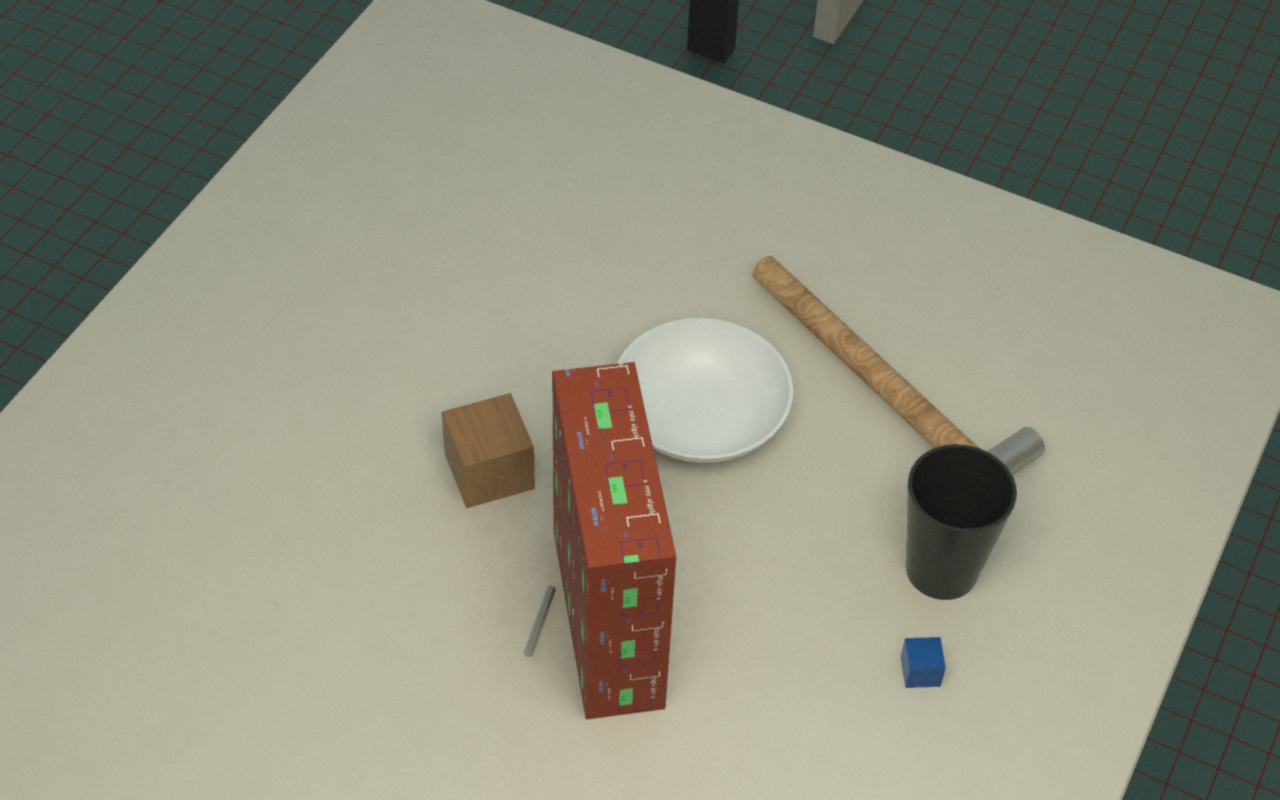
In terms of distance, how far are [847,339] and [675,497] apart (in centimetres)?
20.8

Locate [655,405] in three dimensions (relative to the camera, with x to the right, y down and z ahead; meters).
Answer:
(0.013, 0.005, 1.728)

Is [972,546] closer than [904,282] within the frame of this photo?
Yes

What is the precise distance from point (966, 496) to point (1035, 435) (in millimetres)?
114

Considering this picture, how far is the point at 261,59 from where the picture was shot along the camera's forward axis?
318.5 centimetres

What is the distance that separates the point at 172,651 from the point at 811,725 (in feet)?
1.578

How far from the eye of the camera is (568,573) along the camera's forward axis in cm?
155.1

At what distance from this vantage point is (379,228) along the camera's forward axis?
1.850 meters

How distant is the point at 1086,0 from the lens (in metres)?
3.322

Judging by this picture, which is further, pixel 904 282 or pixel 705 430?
pixel 904 282

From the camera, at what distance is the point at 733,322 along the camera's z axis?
5.881 feet

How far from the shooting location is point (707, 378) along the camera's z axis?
1748 millimetres

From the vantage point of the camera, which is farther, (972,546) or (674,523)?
(674,523)

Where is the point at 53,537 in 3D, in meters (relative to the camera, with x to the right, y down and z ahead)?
(-0.457, 0.107, 1.635)

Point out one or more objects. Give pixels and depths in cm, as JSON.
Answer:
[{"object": "hammer", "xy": [882, 372], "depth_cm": 172.9}, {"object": "cube", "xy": [488, 450], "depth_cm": 162.8}]

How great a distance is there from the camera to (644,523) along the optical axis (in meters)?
1.412

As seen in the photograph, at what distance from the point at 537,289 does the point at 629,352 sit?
132 millimetres

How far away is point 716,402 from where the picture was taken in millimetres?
1732
